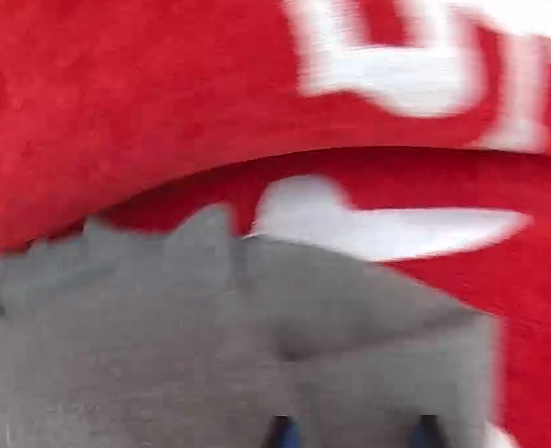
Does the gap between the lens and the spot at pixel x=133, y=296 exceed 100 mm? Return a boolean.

True

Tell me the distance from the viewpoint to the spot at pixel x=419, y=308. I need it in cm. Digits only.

13.7

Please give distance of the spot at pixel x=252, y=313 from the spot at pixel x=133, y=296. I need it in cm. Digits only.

6.0

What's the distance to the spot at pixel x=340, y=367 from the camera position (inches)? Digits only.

5.3

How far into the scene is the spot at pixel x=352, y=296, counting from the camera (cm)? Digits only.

14.6

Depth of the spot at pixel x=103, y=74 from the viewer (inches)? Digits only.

6.5

